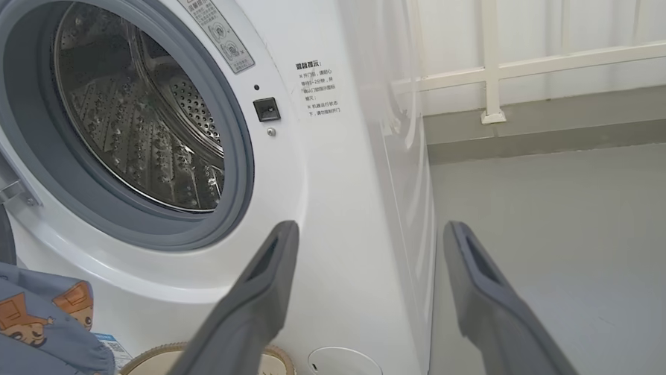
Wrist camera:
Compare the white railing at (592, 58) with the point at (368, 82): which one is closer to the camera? the point at (368, 82)
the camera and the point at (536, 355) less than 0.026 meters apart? no
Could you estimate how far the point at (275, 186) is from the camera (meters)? 0.40 meters
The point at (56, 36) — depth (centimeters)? 46 centimeters
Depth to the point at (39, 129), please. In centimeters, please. 49 centimeters
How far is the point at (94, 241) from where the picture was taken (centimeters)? 54 centimeters
